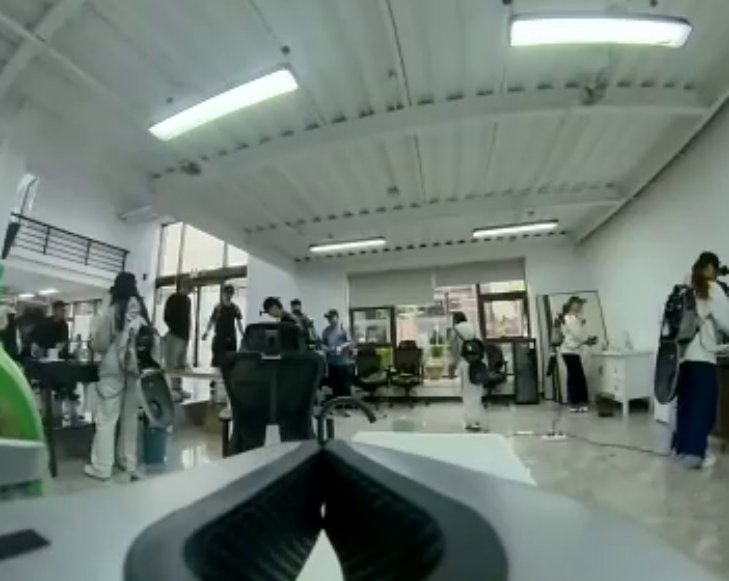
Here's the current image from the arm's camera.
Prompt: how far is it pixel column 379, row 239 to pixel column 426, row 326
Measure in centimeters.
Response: ~153.2 centimeters

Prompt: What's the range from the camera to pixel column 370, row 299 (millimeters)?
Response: ~5050 millimeters

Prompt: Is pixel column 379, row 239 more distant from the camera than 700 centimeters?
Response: No

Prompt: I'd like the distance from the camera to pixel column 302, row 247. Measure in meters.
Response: ~4.938 meters

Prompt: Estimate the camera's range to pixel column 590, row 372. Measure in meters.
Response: ~4.207 meters

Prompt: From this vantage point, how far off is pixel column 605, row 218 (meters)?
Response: ~3.916 meters

